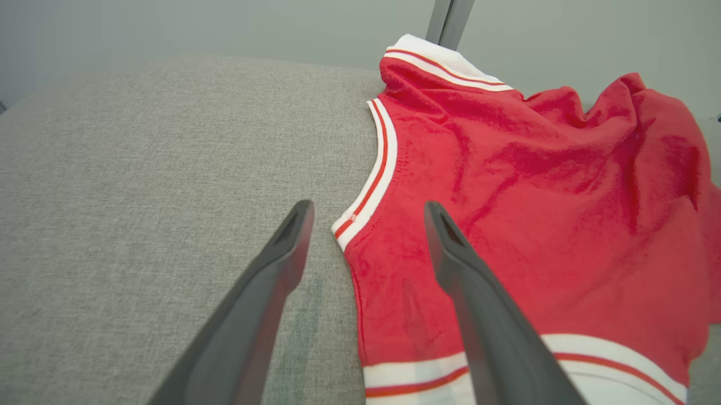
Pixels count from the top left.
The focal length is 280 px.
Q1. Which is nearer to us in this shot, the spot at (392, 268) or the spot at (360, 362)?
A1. The nearer one is the spot at (360, 362).

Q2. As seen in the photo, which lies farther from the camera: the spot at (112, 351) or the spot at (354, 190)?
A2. The spot at (354, 190).

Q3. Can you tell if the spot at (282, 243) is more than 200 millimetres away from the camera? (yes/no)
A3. no

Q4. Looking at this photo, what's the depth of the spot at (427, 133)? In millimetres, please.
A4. 234 millimetres from the camera.

